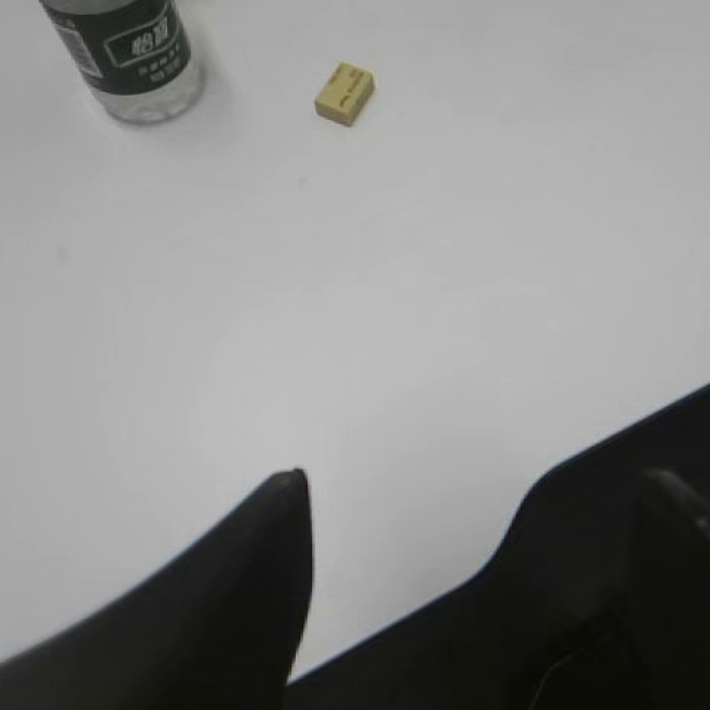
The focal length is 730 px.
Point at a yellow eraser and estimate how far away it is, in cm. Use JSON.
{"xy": [349, 88], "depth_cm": 40.5}
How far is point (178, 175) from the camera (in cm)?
39.1
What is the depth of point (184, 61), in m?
0.388
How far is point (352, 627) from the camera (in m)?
0.298
